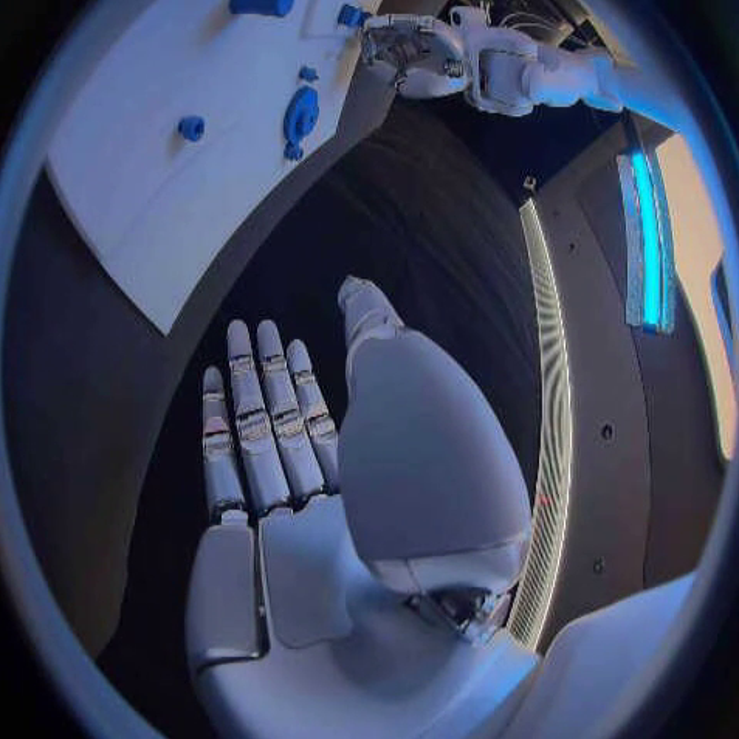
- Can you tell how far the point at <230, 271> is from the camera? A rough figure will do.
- Approximately 25 cm.
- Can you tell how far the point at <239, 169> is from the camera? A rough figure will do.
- Approximately 15 cm.
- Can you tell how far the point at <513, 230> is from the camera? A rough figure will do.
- Approximately 162 cm.
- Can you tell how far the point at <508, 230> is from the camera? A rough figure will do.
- Approximately 154 cm.
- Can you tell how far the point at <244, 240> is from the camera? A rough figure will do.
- Approximately 25 cm.
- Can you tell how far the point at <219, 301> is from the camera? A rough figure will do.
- Approximately 26 cm.
